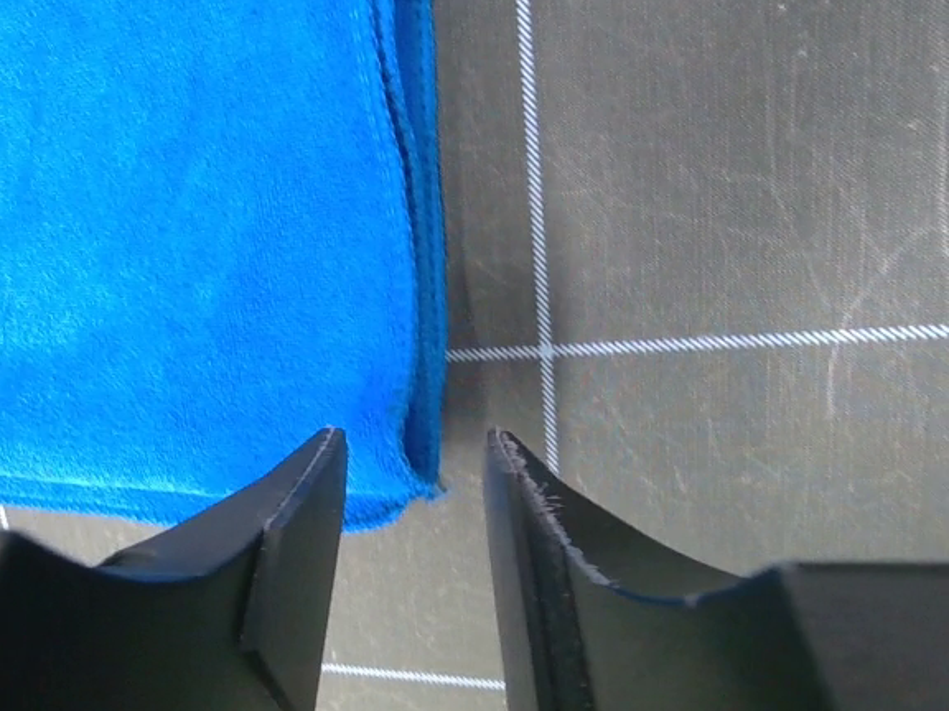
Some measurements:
Camera view: the blue towel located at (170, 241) left or right of the gripper?
Left, no doubt.
Estimate how much forward motion is left before the fingertips draw level with the blue towel.
That'd be 7.0 cm.
